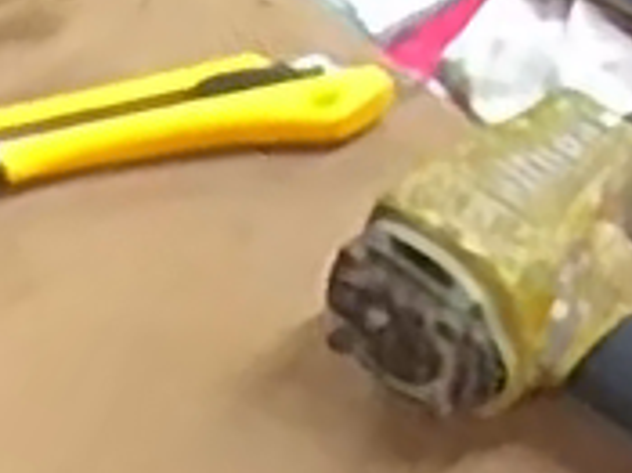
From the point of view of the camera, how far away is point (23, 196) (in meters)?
0.672

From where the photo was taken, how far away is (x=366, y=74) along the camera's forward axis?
26.45 inches

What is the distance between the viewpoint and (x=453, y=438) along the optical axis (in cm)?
60.5

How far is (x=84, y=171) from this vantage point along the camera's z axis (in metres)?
0.675

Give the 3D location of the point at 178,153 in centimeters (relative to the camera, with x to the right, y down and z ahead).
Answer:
(-4.5, -2.8, 67.6)

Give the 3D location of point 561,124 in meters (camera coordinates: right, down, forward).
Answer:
(0.074, -0.033, 0.606)

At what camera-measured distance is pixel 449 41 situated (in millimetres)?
720

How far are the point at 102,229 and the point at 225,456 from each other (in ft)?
0.317

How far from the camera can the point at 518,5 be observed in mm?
723

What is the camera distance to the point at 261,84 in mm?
674

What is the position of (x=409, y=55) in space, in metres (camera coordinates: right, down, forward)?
(0.033, -0.064, 0.719)

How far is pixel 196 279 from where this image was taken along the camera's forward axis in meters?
0.648

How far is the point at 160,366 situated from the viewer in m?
0.630

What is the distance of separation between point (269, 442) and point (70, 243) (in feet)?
0.334
